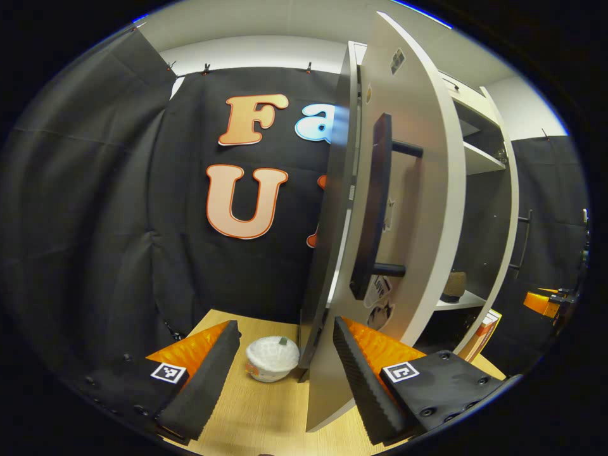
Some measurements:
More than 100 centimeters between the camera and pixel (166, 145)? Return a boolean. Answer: False
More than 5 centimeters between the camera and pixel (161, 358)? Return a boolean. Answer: True
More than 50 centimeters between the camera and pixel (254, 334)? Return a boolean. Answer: True
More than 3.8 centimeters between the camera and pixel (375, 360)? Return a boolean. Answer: True
